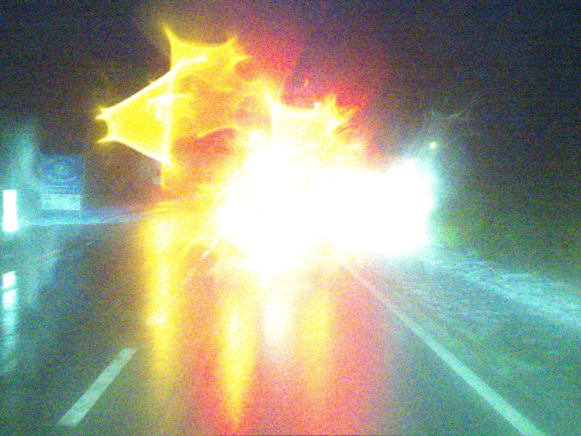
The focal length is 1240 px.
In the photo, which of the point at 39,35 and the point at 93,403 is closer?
the point at 93,403

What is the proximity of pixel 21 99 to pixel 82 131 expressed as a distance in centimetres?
675

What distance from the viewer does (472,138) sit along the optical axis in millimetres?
31485

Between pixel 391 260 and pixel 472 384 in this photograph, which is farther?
pixel 391 260

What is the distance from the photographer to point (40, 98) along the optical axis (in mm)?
30948

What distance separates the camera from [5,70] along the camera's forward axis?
3672 cm

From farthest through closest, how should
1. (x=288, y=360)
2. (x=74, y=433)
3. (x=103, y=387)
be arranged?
(x=288, y=360), (x=103, y=387), (x=74, y=433)

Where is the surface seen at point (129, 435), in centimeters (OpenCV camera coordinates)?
(-103, 138, 797)

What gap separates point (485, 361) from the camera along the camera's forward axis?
11.0 m

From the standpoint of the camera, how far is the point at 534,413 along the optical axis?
8740 mm

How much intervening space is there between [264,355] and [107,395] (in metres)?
10.8

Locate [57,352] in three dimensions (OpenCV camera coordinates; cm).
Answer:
(-582, 333, 3112)

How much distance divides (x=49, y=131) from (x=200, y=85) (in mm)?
38658

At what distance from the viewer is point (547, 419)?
27.7 ft

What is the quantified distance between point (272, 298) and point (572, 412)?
1127 centimetres

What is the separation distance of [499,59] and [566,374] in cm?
2792

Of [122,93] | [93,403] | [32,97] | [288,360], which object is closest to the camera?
[93,403]

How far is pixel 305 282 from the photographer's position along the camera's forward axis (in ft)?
65.2

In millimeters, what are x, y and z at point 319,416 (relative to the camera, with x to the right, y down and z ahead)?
(199, 1346, 8512)

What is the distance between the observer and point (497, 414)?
8.99 m

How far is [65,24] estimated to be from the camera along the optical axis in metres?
38.6

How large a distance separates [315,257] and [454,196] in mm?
12331

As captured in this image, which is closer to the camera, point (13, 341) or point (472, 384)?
point (472, 384)
